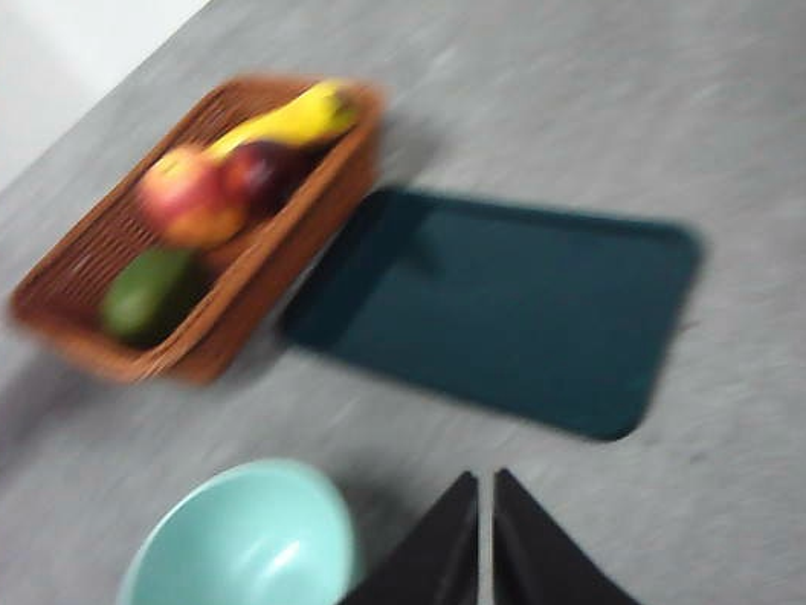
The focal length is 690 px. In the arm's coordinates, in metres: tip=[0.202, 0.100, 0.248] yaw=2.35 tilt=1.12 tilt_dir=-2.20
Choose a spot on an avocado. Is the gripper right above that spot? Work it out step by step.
Avocado: at (156, 291)
Spot straight below the gripper: below the picture
Gap right in the picture ≈ -0.281 m
Gap up in the picture ≈ 0.269 m
Picture right, in the arm's axes = (cos(yaw), sin(yaw)) = (cos(2.35), sin(2.35)) = (-0.703, 0.711)
Picture up, in the arm's axes = (-sin(yaw), cos(yaw)) = (-0.711, -0.703)
Move = gap right * picture right + gap up * picture up = -0.281 * (-0.703, 0.711) + 0.269 * (-0.711, -0.703) = (0.006, -0.389) m
Goal = tip + move = (0.202, 0.100) + (0.006, -0.389) = (0.208, -0.289) m
Length of the move = sqrt(0.006^2 + (-0.389)^2) = 0.389 m
Lined up (within 0.02 m)? 0.389 >= 0.02, so no
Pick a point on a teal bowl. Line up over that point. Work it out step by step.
Teal bowl: at (245, 566)
Spot straight below the gripper: below the picture
Gap right in the picture ≈ -0.206 m
Gap up in the picture ≈ 0.094 m
Picture right, in the arm's axes = (cos(yaw), sin(yaw)) = (cos(2.35), sin(2.35)) = (-0.703, 0.711)
Picture up, in the arm's axes = (-sin(yaw), cos(yaw)) = (-0.711, -0.703)
Move = gap right * picture right + gap up * picture up = -0.206 * (-0.703, 0.711) + 0.094 * (-0.711, -0.703) = (0.078, -0.213) m
Goal = tip + move = (0.202, 0.100) + (0.078, -0.213) = (0.280, -0.113) m
Length of the move = sqrt(0.078^2 + (-0.213)^2) = 0.227 m
Lined up before moving (within 0.02 m)? 0.227 >= 0.02, so no
